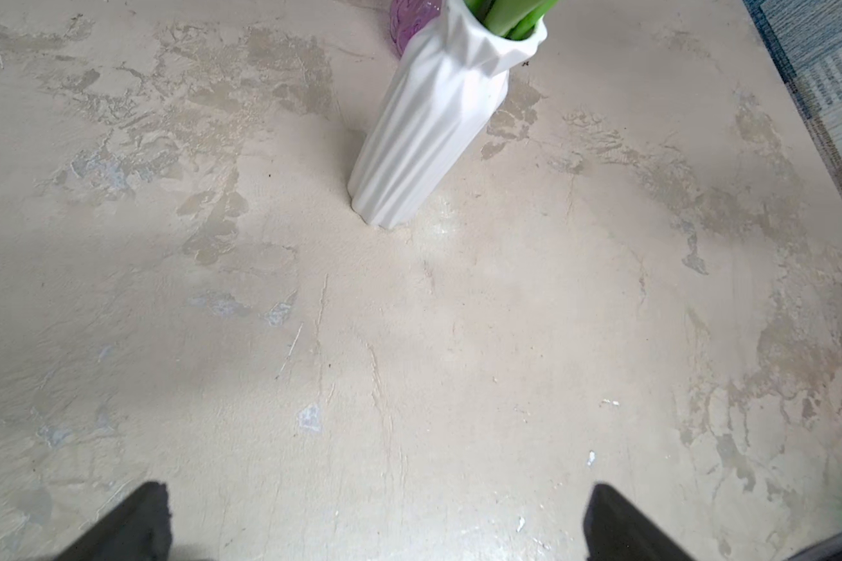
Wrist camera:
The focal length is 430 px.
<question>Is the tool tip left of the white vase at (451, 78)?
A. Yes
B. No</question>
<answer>A. Yes</answer>
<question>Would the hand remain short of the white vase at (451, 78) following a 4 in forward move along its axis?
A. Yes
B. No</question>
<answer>A. Yes</answer>
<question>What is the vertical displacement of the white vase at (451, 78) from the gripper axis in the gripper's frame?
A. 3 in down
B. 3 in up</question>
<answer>B. 3 in up</answer>
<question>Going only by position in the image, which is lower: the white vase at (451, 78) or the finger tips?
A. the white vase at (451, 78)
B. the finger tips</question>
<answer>B. the finger tips</answer>
